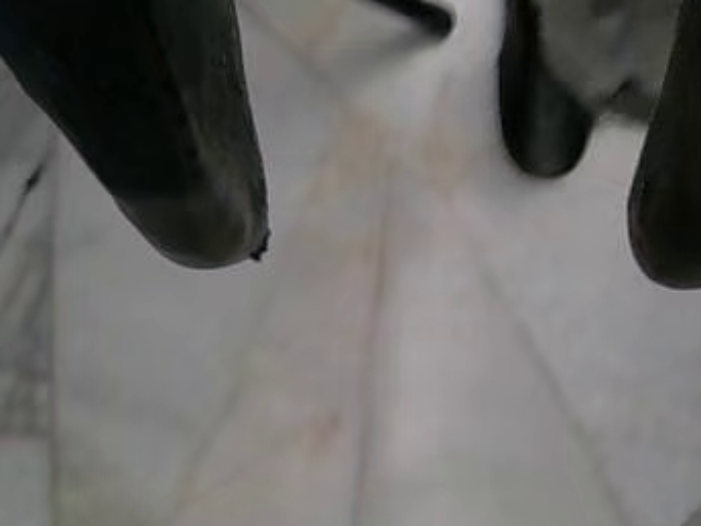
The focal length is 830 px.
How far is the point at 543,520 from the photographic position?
66.3cm

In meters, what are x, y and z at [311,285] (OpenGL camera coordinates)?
(-0.028, -0.018, -0.643)

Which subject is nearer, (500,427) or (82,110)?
(82,110)

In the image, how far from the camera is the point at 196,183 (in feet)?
0.259

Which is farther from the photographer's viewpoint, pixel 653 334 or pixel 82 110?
pixel 653 334

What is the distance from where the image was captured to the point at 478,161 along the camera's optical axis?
0.644 meters

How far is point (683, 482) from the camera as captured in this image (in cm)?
67.3

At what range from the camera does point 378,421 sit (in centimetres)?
65.4

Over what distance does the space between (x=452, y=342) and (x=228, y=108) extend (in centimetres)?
58.1

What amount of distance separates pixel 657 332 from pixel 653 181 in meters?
0.616

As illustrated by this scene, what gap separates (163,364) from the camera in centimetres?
65.0

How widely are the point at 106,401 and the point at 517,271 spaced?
0.334 m

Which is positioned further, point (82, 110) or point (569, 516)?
point (569, 516)

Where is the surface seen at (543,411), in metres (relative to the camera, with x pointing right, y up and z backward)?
(0.158, -0.121, -0.658)

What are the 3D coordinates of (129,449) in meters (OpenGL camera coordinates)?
(-0.169, -0.145, -0.654)

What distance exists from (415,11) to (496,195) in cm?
15.2

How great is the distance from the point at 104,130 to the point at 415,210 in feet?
1.896

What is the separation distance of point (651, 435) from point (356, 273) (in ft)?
0.929

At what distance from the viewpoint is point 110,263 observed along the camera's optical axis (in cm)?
64.9

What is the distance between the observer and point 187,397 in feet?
2.136

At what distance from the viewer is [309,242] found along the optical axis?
0.640m
